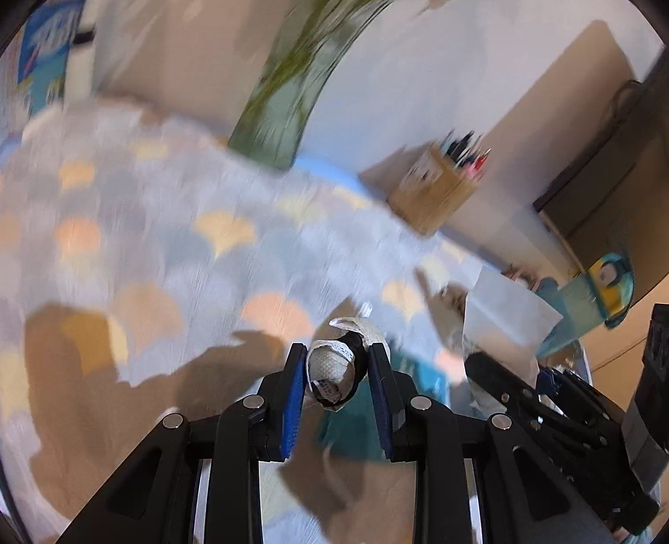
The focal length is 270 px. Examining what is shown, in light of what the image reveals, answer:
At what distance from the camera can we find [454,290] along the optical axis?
35.1cm

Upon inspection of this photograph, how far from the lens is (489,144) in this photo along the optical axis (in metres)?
0.349

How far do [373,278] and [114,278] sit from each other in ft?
0.804

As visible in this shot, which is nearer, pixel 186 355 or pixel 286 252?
pixel 186 355

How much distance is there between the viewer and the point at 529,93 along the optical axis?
0.861ft

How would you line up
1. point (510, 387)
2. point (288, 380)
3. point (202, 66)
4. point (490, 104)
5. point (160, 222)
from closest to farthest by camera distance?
point (288, 380), point (510, 387), point (160, 222), point (202, 66), point (490, 104)

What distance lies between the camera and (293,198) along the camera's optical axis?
0.969 feet

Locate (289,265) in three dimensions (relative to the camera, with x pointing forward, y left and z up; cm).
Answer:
(24.3, 4.1, 0.6)

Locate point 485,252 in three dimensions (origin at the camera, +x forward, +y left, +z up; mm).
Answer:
(520, -328, 45)

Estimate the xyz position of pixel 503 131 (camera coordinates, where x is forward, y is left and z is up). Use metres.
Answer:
(0.327, -0.267, 0.226)

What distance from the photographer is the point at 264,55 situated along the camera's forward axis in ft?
0.868

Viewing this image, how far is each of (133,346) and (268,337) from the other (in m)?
0.102

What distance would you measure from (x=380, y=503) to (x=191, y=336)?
19.1cm

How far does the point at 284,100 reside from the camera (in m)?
0.267

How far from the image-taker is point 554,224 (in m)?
0.331

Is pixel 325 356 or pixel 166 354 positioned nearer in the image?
pixel 325 356

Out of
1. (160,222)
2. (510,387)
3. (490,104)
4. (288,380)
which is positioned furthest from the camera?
(490,104)

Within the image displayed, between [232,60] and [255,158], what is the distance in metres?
0.160

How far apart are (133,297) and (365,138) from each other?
359 mm

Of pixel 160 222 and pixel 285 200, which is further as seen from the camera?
pixel 285 200

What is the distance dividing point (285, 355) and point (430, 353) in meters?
0.154

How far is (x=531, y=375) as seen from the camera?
155mm

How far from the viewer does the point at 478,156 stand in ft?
1.098
